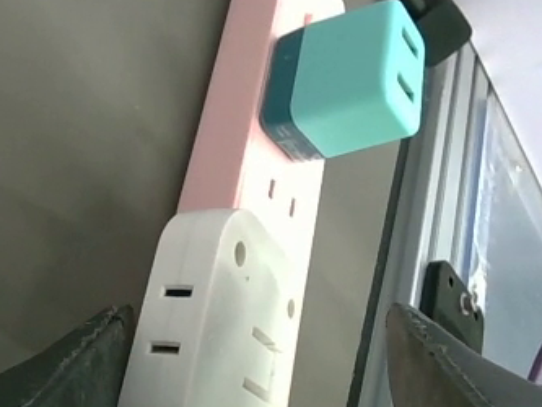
Which way, right or left, would the teal plug travel in the picture if someone kicked it straight away from the power strip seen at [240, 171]?
[A] left
[B] right
Answer:
B
Is this statement false or true: the teal plug is not to the left of the power strip?
[A] true
[B] false
Answer:
A
A caption banner slides in from one edge of the photo. From which edge, top or bottom, must it come to cover the power strip before the teal plug?
[A] bottom
[B] top
Answer:
A
